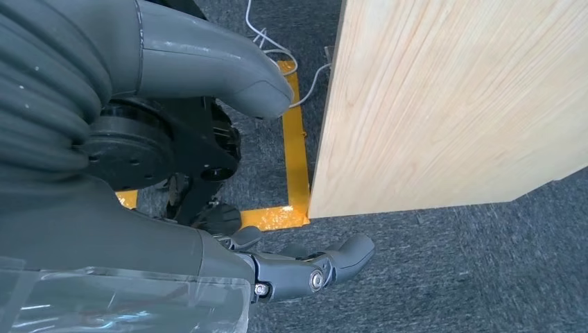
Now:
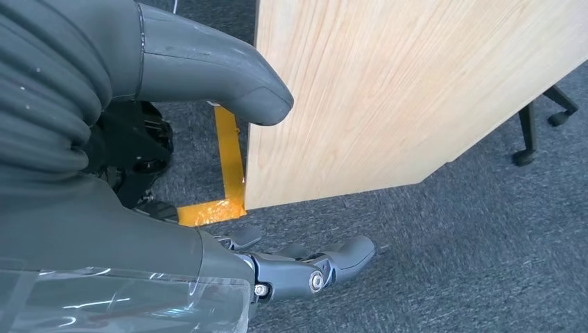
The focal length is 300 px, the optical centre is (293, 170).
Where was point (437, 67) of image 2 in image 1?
[568, 66]
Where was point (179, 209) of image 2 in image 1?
[243, 212]
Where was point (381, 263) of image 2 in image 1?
[460, 292]
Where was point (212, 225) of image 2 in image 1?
[274, 231]
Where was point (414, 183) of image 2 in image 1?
[505, 201]
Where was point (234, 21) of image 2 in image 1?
[306, 21]
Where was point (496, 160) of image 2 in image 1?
out of view
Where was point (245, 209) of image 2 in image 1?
[309, 218]
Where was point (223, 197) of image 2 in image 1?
[286, 203]
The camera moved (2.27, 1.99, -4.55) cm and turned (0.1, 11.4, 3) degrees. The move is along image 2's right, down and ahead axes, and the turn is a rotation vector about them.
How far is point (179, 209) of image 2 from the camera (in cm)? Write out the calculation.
Match in image 1: (243, 212)
Lens distortion: small
With the camera's turn undone = (243, 212) rotated by (-0.1, -11.4, -3) degrees = (181, 219)
Disparity in y = 219 - 209 = 10 px
Pixels from centre = 219 - 170 = 49 px
Depth = (focal length · move down - pixels from centre · move ahead) / disparity = (300 · 1.99 - 49 · (-4.55)) / 10 = (597 - (-222.95)) / 10 = 819.95 / 10 = 82.0 cm
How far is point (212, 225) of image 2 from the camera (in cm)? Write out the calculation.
Match in image 1: (274, 231)
Lens distortion: small
With the camera's turn undone = (274, 231) rotated by (-0.1, -11.4, -3) degrees = (216, 236)
Disparity in y = 236 - 225 = 11 px
Pixels from centre = 236 - 170 = 66 px
Depth = (focal length · move down - pixels from centre · move ahead) / disparity = (300 · 1.99 - 66 · (-4.55)) / 11 = (597 - (-300.3)) / 11 = 897.3 / 11 = 81.6 cm
